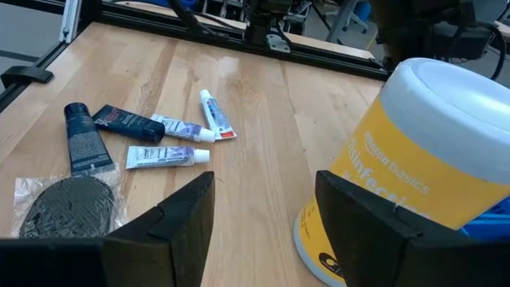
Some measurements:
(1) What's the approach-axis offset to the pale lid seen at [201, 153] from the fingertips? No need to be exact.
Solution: 23 cm
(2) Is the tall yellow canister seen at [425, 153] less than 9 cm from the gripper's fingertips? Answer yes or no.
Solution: no
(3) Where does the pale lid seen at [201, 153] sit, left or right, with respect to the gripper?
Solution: left
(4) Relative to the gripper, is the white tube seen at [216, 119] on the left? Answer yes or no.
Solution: yes
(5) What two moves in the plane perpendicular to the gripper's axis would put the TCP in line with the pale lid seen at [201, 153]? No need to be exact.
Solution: left 6 cm, down 9 cm
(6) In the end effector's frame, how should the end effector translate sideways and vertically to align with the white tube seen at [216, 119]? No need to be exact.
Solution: left 4 cm, down 7 cm
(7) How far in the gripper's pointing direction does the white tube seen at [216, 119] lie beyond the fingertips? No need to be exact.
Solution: 31 cm
